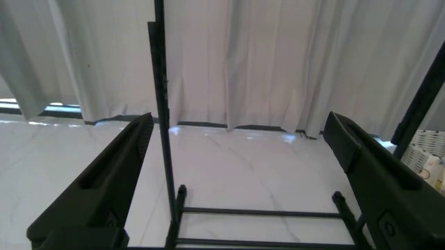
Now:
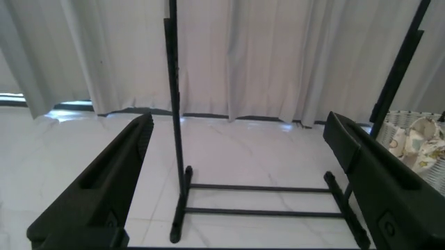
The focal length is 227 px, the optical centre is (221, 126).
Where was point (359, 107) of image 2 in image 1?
[369, 117]
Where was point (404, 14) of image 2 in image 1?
[421, 17]
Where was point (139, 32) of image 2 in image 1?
[129, 34]
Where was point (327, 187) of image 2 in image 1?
[336, 211]
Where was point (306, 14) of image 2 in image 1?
[313, 16]
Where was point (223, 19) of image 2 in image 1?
[222, 21]
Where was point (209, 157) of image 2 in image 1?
[205, 174]
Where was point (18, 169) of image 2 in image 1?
out of view
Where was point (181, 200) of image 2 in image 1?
[173, 228]
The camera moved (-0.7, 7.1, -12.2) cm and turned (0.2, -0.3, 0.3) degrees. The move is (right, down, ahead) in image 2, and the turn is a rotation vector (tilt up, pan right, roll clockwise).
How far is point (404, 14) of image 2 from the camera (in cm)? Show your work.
Same point in image 1: (421, 17)
Lens distortion: small
With the camera's turn undone = (421, 17) rotated by (-0.2, 0.3, -0.3) degrees = (422, 16)
Shift in x = 422 - 404 = 18 px
Pixels from centre = 422 - 221 = 201 px
Depth = (focal length × move right - pixels from centre × move ahead) / shift = (227 × (-0.7) - 201 × (-12.2)) / 18 = (-158.9 - (-2452.2)) / 18 = 2293.3 / 18 = 127.4 cm
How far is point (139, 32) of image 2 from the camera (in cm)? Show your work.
Same point in image 1: (129, 34)
Lens distortion: small
With the camera's turn undone = (129, 34) rotated by (-0.2, 0.3, -0.3) degrees = (130, 36)
Shift in x = 130 - 139 = -9 px, too small to triangulate
Depth by eye ≈ 139.8 cm
